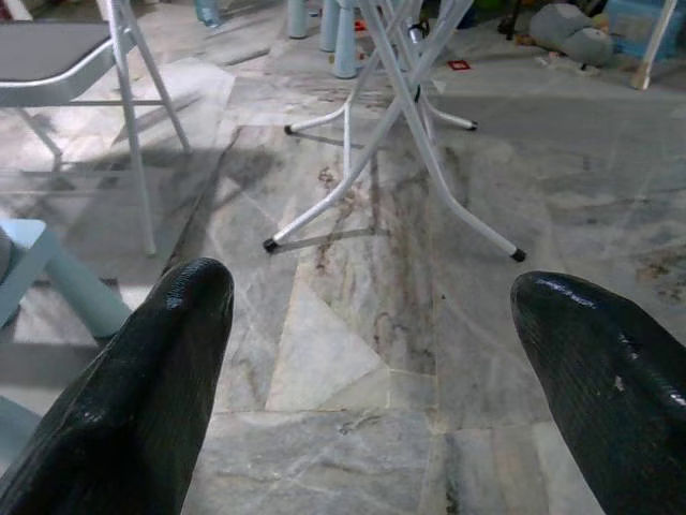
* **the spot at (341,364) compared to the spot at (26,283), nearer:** The spot at (26,283)
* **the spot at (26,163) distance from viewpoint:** 121.3 cm
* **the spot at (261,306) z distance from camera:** 92.0 cm
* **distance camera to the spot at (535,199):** 114.3 cm
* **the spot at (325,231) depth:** 106.1 cm
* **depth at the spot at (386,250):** 102.1 cm
